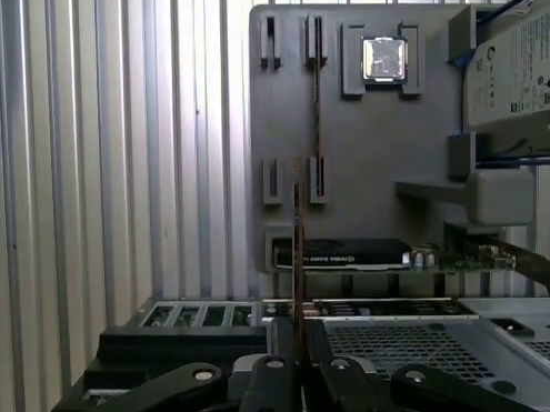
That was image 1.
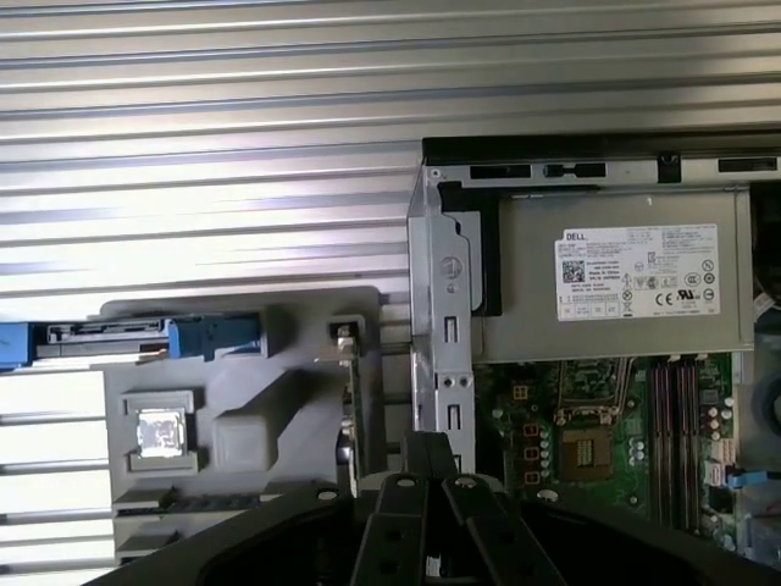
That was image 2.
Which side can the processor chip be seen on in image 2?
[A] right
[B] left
B
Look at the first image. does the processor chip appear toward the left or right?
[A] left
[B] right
B
